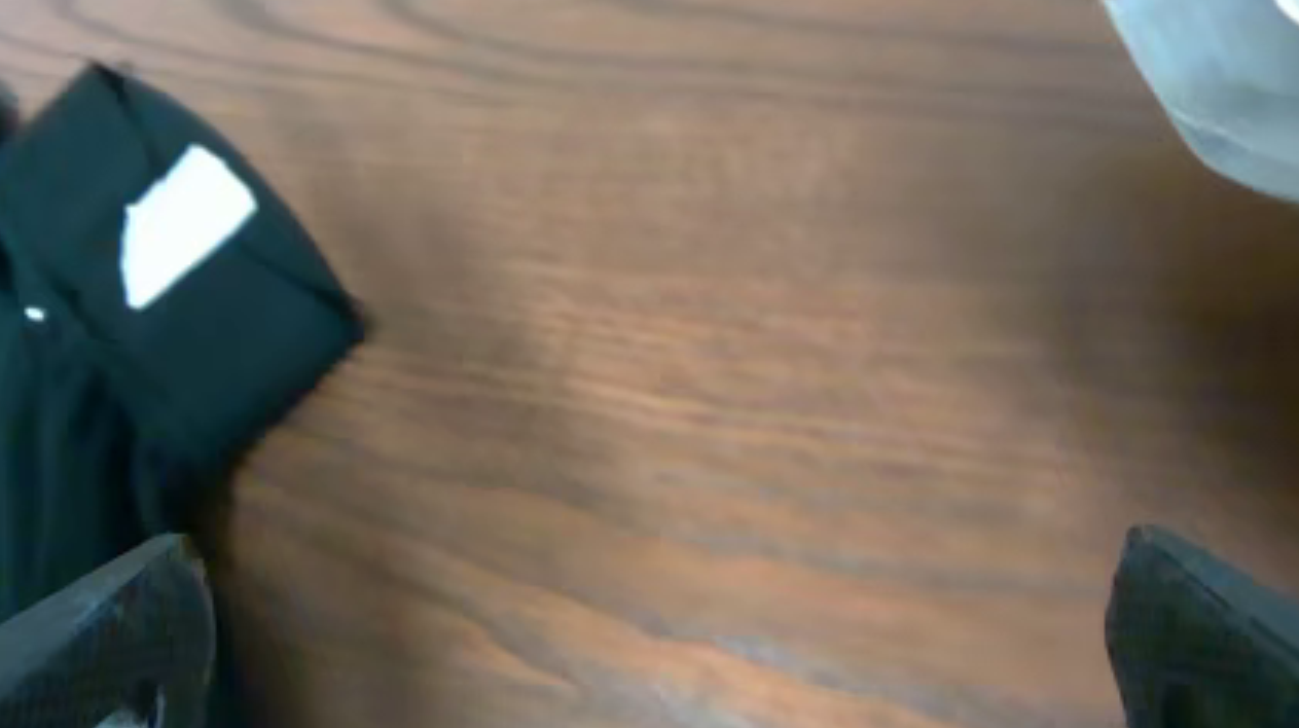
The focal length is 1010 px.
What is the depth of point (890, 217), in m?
0.313
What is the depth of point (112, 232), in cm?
39.2
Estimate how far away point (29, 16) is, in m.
0.498
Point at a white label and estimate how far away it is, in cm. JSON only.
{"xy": [189, 211], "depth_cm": 38.8}
